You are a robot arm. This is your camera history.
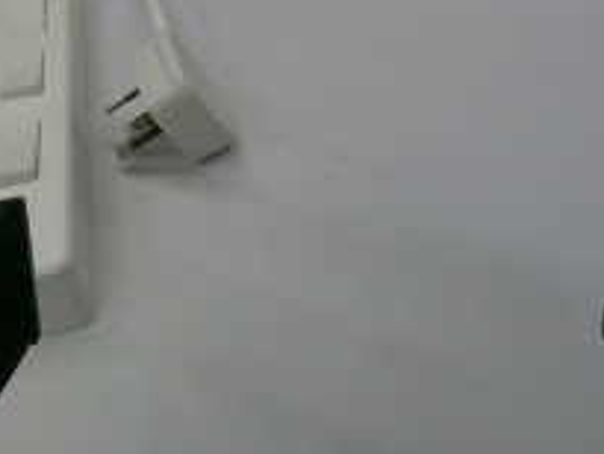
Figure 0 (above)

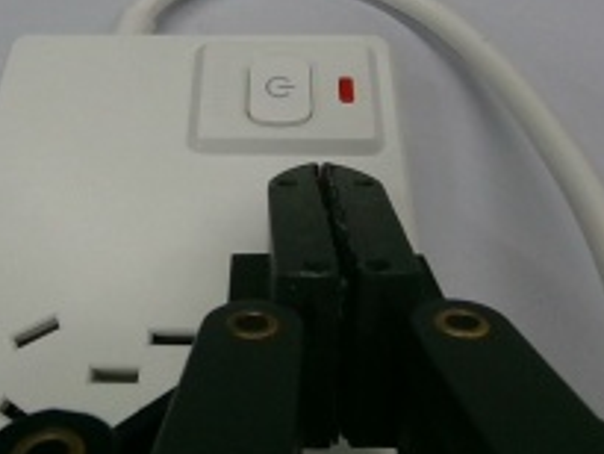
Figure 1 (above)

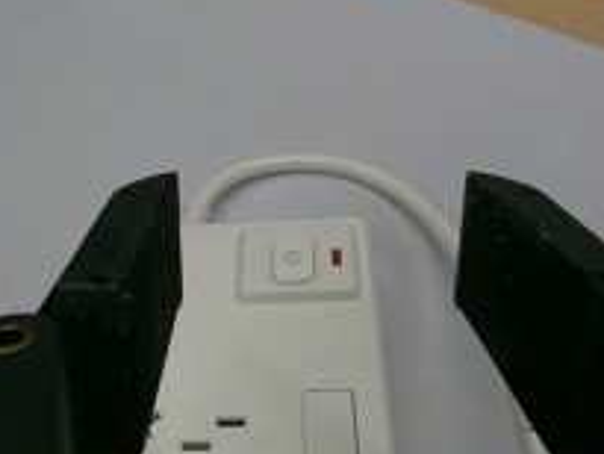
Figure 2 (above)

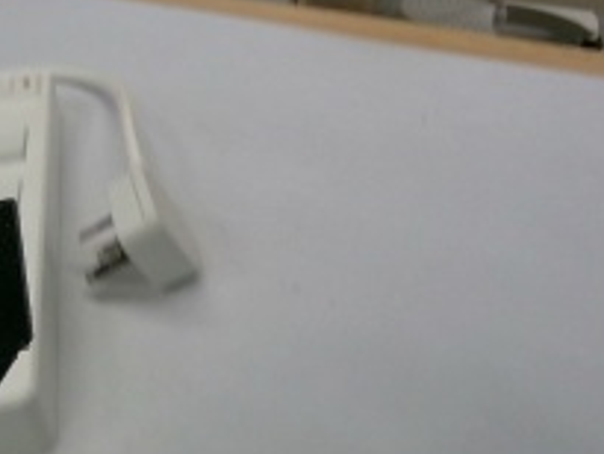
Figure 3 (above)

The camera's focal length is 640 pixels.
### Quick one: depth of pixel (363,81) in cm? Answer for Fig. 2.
30

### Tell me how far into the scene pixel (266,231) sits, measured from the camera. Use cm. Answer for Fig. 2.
21

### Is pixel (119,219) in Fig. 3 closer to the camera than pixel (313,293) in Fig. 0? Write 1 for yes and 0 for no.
0

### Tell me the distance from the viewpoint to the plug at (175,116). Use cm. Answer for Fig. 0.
20

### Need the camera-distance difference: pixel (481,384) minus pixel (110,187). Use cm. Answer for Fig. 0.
-5

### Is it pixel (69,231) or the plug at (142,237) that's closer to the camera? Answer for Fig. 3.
plug at (142,237)

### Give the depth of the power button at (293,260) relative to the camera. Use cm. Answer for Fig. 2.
20

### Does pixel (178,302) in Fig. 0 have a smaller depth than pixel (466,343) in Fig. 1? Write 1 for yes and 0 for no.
0

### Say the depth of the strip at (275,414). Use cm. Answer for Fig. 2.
18

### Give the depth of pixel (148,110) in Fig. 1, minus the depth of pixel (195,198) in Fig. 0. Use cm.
-8

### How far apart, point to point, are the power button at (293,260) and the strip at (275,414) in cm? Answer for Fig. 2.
5

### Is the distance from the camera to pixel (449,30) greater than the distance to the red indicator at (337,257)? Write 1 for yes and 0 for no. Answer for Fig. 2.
1

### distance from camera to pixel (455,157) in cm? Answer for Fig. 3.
31

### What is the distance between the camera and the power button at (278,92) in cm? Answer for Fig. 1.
13

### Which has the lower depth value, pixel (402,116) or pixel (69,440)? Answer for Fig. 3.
pixel (69,440)

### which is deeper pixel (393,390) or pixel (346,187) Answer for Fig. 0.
pixel (346,187)

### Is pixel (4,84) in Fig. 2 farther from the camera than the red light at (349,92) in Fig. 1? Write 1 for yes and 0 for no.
1

